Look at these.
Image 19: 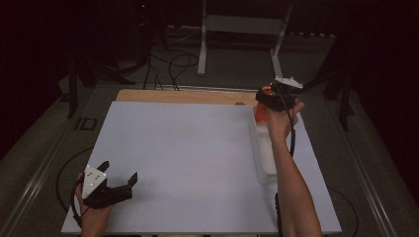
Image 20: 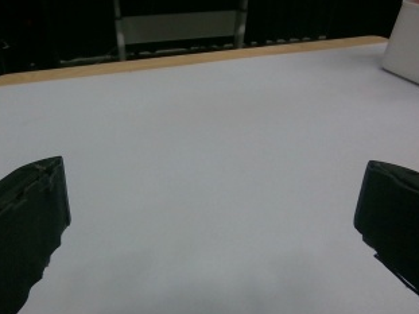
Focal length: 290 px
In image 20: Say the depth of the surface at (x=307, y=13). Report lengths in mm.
2438

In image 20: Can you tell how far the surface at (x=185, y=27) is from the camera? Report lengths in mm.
1704

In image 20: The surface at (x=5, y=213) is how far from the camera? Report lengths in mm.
58

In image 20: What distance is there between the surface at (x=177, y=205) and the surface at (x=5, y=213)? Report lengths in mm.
164

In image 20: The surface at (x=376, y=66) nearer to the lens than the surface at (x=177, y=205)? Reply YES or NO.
NO

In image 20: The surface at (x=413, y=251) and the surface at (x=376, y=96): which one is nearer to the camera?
surface at (x=413, y=251)

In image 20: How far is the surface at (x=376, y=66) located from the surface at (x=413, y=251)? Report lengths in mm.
492

